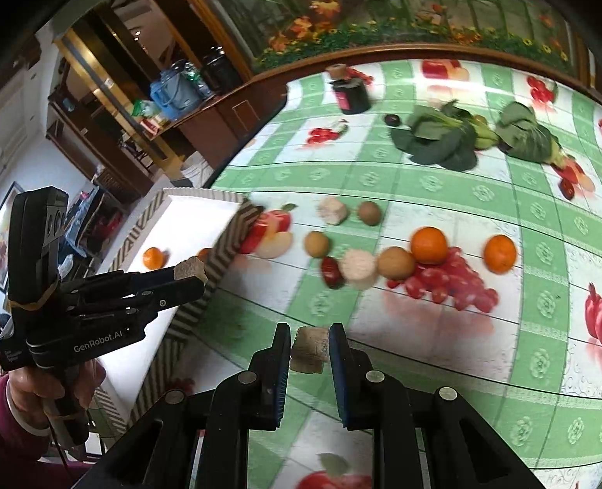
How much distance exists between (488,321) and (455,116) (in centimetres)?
25.2

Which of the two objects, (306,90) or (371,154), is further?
(306,90)

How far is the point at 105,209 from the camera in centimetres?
283.4

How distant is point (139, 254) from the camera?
35.0 centimetres

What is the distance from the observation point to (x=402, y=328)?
0.519 feet

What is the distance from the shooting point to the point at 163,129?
1.44 meters

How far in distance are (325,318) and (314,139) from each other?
28.5 centimetres

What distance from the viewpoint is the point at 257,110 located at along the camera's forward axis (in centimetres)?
127.0

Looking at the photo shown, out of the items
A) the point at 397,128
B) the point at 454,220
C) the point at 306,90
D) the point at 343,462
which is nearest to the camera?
the point at 343,462

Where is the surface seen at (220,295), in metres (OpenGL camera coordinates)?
(-0.088, -0.054, -0.247)

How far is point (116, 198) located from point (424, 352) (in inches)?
162.85

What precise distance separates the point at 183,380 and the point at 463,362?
0.26m

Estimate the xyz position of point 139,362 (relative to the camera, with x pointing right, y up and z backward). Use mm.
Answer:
(-213, -146, -231)

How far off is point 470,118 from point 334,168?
7.88 inches

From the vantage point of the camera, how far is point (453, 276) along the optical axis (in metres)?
0.16

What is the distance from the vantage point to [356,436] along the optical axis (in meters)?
0.12

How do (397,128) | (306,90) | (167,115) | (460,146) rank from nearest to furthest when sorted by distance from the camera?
(460,146) < (397,128) < (306,90) < (167,115)

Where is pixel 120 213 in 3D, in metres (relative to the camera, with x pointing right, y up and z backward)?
(-2.881, 0.581, -3.035)

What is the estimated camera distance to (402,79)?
1.141 ft

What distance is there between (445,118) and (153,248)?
1.392 feet

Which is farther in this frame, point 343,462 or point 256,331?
point 256,331

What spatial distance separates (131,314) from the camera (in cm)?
10.8
